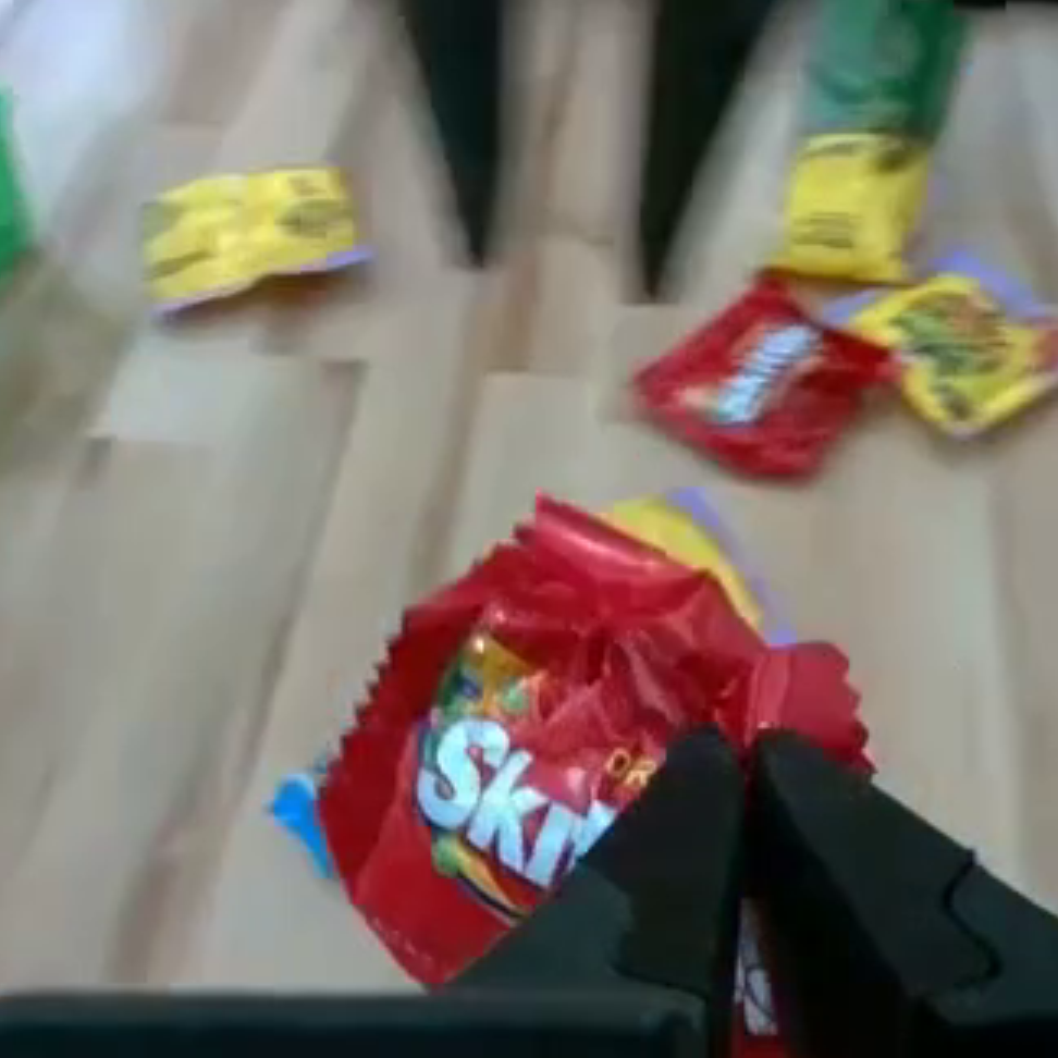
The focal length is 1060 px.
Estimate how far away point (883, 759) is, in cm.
31.0
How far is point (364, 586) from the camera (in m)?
0.335
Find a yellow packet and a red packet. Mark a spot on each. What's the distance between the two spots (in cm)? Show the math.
Yellow packet: pixel (860, 171), depth ≈ 42.2 cm
Red packet: pixel (752, 393), depth ≈ 36.6 cm
Difference across the image ≈ 11.1 cm
Depth difference = 42.2 − 36.6 = 5.6 cm
Distance = √(difference across the image² + depth difference²) = √(11.1² + 5.6²) = 12.4 cm
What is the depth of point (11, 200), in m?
0.394
